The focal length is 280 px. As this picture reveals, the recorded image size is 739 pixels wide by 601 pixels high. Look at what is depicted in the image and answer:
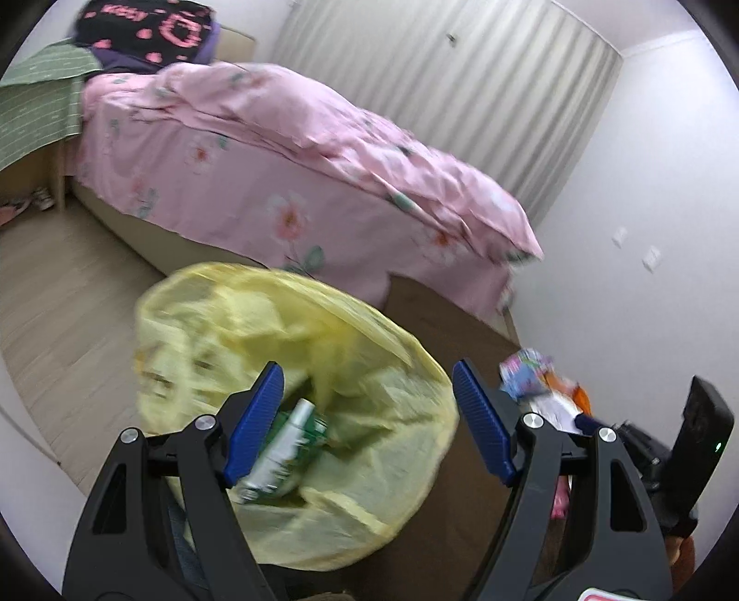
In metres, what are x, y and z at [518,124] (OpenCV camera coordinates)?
(1.206, -1.358, 1.718)

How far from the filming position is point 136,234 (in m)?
0.734

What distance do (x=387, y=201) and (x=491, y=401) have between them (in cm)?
48.5

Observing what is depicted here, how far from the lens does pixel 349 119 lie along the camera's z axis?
0.578 m

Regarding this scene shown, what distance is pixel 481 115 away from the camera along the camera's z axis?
1776 mm

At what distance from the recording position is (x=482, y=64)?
154.5 centimetres

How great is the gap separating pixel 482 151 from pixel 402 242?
1.916m

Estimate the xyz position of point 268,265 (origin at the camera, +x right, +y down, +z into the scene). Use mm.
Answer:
(-234, -70, 645)

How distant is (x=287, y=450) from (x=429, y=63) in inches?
98.61

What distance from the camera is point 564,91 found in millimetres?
1430

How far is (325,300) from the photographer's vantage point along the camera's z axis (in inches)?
10.40

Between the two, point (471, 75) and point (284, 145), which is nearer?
point (284, 145)

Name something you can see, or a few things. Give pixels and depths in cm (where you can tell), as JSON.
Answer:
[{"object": "green-and-white bottle", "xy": [282, 449], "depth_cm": 15.7}, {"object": "yellow trash bag", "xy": [370, 416]}]

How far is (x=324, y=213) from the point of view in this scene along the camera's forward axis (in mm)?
556

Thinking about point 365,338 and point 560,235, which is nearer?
point 365,338

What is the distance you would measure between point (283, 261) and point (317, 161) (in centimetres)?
24.0

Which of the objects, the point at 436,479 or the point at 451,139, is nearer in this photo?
the point at 436,479

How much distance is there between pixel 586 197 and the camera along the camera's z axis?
140.2 centimetres
